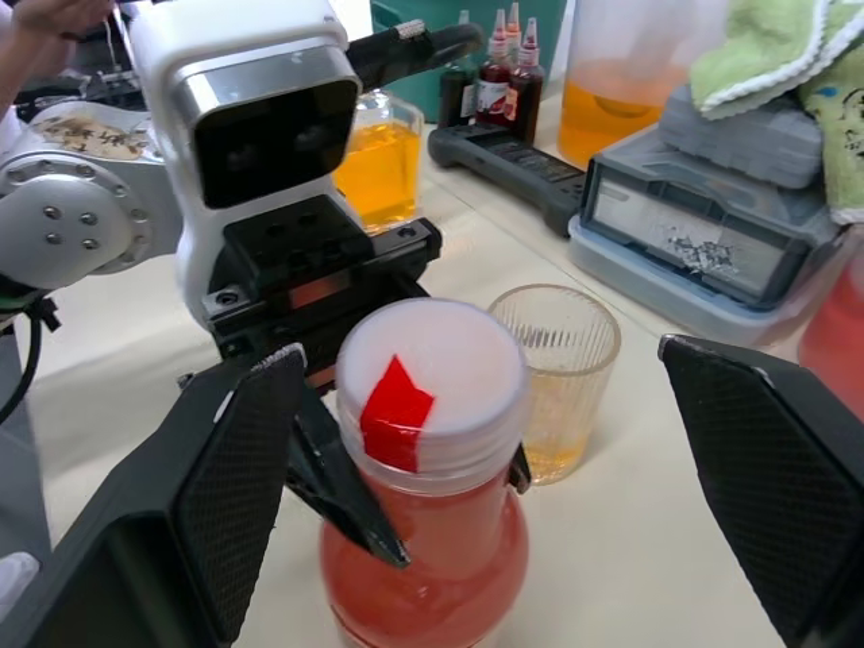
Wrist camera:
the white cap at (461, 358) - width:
3 cm
